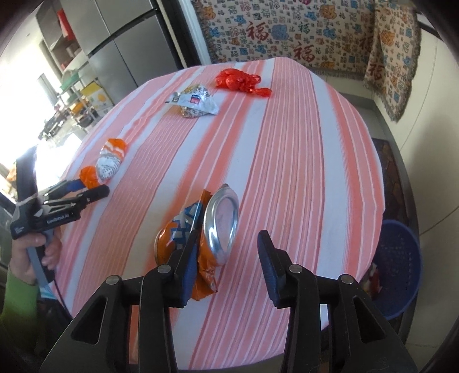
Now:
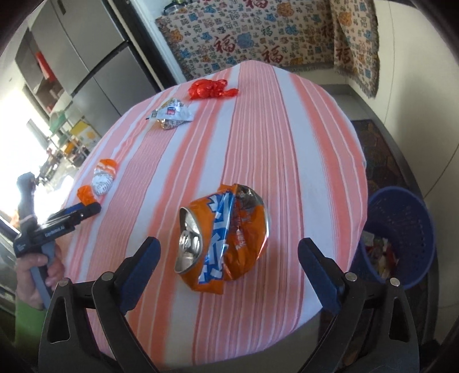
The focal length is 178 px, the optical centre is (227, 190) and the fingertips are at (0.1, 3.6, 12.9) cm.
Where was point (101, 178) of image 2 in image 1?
[108, 160]
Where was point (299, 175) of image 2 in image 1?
[323, 213]
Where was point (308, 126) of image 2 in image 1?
[340, 155]
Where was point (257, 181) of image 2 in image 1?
[281, 210]
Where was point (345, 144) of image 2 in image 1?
[371, 185]
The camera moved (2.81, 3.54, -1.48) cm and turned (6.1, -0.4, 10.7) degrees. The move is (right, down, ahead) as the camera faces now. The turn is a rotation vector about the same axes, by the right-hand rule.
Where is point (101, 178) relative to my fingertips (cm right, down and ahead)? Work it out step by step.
Match in image 1: (108, 160)
Lens distortion: too large to triangulate
Depth ≈ 25.5 cm
Right of the camera ≈ -22.1 cm
Down from the camera ≈ -2.1 cm
From the fingertips = (right, down, depth) − fingertips = (-22.1, -2.1, 25.5) − (0.1, 3.6, 12.9) = (-22.2, -5.7, 12.6) cm
Is that point where the fingertips would close? no
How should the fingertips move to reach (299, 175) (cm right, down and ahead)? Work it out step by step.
Match in image 1: (323, 213)
Lens distortion: noticeable, but triangulation still works here
Corrected for the turn = (323, 213) rotated by (-6.1, 0.4, -10.7) degrees = (330, 214)
Disparity in y = 214 − 175 = 39 px
Pixels from centre = 214 − 190 = 24 px
Depth = (focal length × move down − pixels from centre × move ahead) ÷ disparity = (178 × 3.54 − 24 × (-1.48)) ÷ 39 = (630.12 − (-35.52)) ÷ 39 = 665.64 ÷ 39 = 17.1 cm
Right of the camera ≈ 7.3 cm
Down from the camera ≈ -1.5 cm
From the fingertips = (right, down, depth) − fingertips = (7.3, -1.5, 17.1) − (0.1, 3.6, 12.9) = (7.2, -5.1, 4.2) cm
Is that point where the fingertips would close? no
